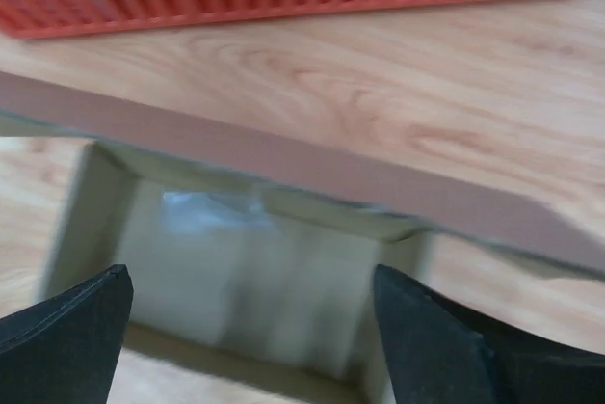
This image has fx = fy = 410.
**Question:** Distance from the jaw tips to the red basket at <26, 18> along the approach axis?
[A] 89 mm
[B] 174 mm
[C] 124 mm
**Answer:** B

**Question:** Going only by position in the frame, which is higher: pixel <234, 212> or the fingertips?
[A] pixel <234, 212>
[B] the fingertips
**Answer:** A

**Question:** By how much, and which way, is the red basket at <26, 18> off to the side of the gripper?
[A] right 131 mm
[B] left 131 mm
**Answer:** B

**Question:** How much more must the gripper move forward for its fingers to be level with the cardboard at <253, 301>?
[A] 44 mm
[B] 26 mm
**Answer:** A

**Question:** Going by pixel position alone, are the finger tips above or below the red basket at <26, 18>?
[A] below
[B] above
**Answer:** A

